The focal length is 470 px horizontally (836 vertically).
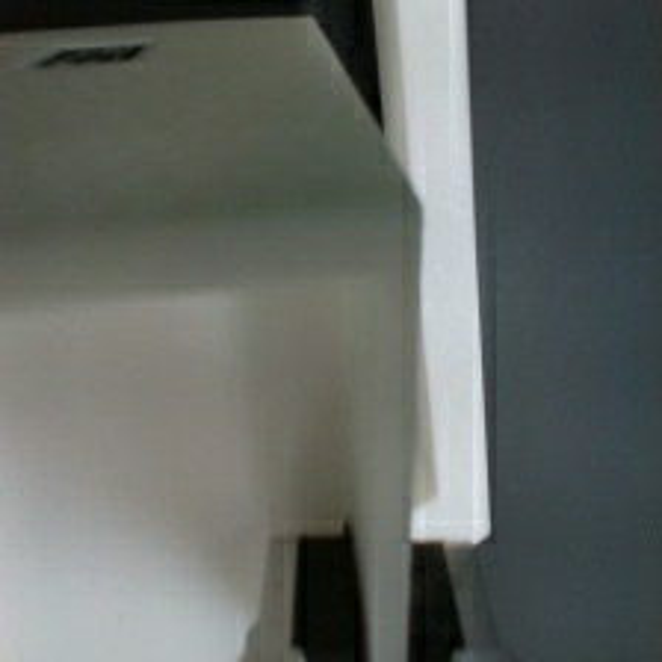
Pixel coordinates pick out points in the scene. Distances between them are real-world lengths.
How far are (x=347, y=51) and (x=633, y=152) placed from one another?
0.407 feet

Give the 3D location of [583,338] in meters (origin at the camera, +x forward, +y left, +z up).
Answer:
(0.212, -0.112, -0.003)

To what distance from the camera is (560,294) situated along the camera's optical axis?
204 millimetres

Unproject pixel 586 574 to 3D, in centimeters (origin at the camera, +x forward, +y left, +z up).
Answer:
(24.8, -13.3, -7.4)

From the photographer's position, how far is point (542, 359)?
211 millimetres

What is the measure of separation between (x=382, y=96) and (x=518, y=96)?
0.057 metres

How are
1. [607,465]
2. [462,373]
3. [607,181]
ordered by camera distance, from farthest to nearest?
[607,465] > [607,181] > [462,373]

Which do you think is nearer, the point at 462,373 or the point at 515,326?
the point at 462,373

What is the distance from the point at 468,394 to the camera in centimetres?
17.2

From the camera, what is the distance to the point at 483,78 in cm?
17.7

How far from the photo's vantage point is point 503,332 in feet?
0.670

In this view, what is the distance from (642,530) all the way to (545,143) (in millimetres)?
142

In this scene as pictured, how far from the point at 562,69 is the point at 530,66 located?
0.014 m

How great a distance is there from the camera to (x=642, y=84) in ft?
0.616

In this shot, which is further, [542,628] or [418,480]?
[542,628]

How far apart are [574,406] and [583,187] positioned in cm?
6.0

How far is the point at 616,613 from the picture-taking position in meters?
0.259

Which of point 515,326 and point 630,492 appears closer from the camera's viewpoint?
point 515,326

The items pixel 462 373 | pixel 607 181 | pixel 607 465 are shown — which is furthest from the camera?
pixel 607 465

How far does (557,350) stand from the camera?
211 millimetres

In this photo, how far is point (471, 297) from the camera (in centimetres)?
16.3

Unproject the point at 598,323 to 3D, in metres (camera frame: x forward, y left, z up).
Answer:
(0.211, -0.118, 0.001)

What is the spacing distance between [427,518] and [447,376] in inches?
1.36
